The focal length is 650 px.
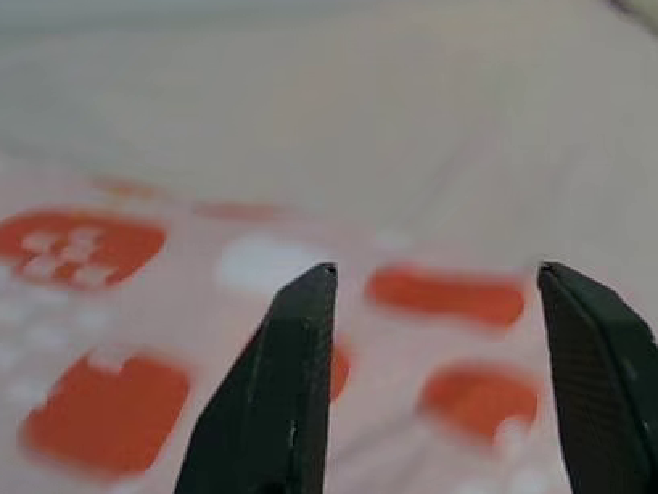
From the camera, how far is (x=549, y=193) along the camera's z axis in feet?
2.021

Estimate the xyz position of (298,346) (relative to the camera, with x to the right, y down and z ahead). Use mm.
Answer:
(-4, 13, 83)

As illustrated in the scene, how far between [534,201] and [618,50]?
33.7cm

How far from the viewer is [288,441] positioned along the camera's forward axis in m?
0.073

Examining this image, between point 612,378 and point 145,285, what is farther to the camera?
point 145,285

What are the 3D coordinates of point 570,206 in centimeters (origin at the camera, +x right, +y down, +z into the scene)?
(23.0, -3.8, 60.0)

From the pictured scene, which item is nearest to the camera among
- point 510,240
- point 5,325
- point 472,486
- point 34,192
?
point 472,486

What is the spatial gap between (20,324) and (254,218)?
0.426 feet

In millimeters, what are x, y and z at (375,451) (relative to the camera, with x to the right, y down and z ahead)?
(18, 76, 248)

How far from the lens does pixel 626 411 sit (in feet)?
0.241

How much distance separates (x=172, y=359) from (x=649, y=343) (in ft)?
0.748

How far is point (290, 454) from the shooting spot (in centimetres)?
7.2

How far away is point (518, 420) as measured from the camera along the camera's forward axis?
0.256 meters

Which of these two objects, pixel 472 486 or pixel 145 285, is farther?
pixel 145 285

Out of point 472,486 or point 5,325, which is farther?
point 5,325

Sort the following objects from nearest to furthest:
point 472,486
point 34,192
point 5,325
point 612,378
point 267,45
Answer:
point 612,378 → point 472,486 → point 5,325 → point 34,192 → point 267,45

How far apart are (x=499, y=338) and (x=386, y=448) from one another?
7.4 centimetres

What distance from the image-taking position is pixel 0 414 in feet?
0.884

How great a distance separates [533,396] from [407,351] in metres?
0.055

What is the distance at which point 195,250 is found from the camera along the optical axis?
0.331 metres

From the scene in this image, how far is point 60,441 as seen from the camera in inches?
10.24

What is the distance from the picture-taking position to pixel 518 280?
32.3 cm

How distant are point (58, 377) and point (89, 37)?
2.200 feet
